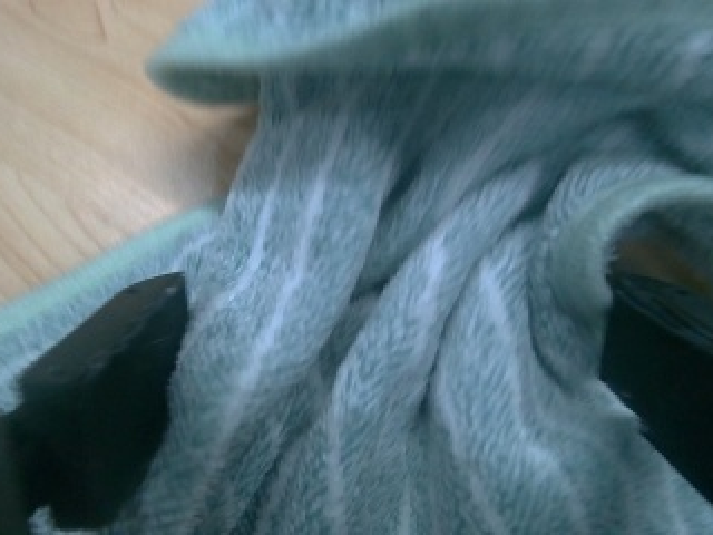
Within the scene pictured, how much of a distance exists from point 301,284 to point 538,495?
5.3cm

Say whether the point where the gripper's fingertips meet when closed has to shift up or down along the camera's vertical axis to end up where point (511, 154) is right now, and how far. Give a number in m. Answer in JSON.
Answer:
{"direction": "up", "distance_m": 0.028}

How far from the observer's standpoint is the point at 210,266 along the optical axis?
3.78 inches

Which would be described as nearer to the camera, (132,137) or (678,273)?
(678,273)

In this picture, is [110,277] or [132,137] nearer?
[110,277]

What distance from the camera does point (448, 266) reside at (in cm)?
9.1

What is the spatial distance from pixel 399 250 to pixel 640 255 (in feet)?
0.17

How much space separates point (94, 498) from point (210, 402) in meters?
0.02

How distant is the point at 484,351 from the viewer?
88 mm

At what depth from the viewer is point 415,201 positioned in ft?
0.32

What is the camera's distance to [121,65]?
0.482ft

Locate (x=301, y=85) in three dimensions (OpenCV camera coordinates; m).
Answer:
(-0.011, -0.035, 0.093)

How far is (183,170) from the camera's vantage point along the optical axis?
13.3 centimetres

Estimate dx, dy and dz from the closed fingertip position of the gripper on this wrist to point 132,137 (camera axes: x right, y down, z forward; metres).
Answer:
(-0.072, -0.044, 0.025)

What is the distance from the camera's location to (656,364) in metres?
0.07

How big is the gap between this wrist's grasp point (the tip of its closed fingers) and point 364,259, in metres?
0.02

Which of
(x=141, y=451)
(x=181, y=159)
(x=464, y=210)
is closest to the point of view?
(x=141, y=451)

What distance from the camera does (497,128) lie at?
0.09 metres

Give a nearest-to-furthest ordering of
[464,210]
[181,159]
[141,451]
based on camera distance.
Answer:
[141,451]
[464,210]
[181,159]

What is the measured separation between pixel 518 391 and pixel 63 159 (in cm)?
13.1

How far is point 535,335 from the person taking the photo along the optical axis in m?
0.09

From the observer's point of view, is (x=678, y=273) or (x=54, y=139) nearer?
(x=678, y=273)

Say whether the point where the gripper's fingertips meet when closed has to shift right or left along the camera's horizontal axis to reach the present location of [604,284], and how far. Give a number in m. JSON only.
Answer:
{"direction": "right", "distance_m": 0.035}

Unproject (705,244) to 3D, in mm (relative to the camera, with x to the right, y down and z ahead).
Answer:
(68, -5, 95)

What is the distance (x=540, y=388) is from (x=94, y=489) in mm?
72

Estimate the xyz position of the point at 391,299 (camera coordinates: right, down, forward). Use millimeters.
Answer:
(6, 6, 91)

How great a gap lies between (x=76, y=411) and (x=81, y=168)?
9.6 cm
